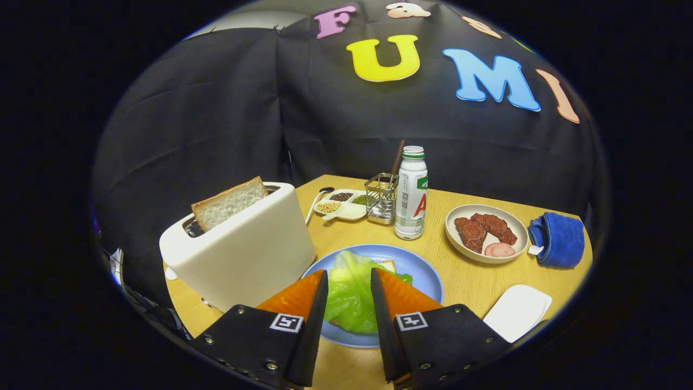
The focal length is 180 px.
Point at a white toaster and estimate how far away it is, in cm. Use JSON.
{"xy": [238, 257], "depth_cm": 15.3}
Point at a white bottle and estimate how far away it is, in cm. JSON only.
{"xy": [410, 195], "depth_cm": 30.5}
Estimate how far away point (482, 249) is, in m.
0.25
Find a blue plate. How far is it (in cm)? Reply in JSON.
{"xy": [425, 273], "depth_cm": 22.4}
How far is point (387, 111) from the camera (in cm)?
55.9
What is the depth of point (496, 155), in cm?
42.8
